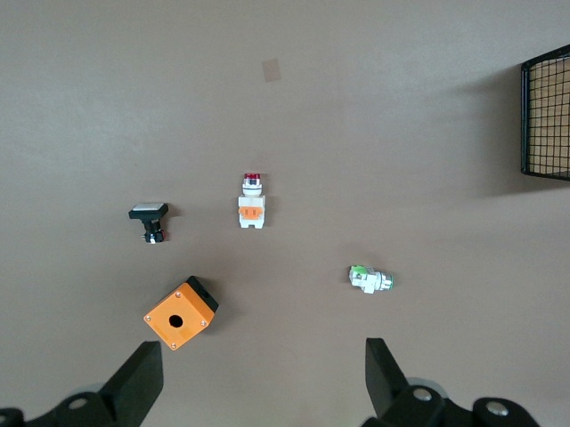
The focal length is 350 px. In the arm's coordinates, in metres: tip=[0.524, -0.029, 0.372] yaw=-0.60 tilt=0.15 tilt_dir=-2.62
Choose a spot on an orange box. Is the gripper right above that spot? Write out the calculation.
Orange box: pixel (184, 313)
Spot straight below the gripper: (297, 201)
Offset right in the picture ~ -0.170 m
Offset up in the picture ~ -0.156 m
Picture right, in the arm's axes = (cos(yaw), sin(yaw)) = (cos(-0.60), sin(-0.60)) = (0.825, -0.565)
Picture up, in the arm's axes = (-sin(yaw), cos(yaw)) = (0.565, 0.825)
Move = offset right * picture right + offset up * picture up = -0.170 * (0.825, -0.565) + (-0.156) * (0.565, 0.825) = (-0.228, -0.033) m
Target = tip + move = (0.524, -0.029) + (-0.228, -0.033) = (0.296, -0.062) m
Length of the move = sqrt((-0.228)**2 + (-0.033)**2) = 0.230 m
Lined up (within 0.02 m)? 0.230 >= 0.02, so no
